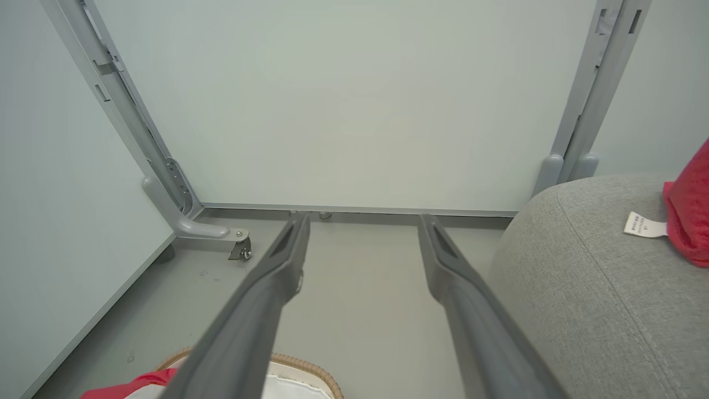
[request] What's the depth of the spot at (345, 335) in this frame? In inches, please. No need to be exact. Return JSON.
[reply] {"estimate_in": 21}
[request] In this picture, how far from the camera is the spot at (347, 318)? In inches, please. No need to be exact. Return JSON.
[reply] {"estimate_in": 23}
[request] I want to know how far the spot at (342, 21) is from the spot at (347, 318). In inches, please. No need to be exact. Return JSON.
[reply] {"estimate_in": 23}
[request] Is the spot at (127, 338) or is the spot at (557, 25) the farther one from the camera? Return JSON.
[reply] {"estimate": "spot at (127, 338)"}
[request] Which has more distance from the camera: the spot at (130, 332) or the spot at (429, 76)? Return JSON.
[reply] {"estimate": "spot at (130, 332)"}
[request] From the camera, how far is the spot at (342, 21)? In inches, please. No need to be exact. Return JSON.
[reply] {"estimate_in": 19}
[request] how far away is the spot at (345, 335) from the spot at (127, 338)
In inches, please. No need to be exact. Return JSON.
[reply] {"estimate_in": 19}
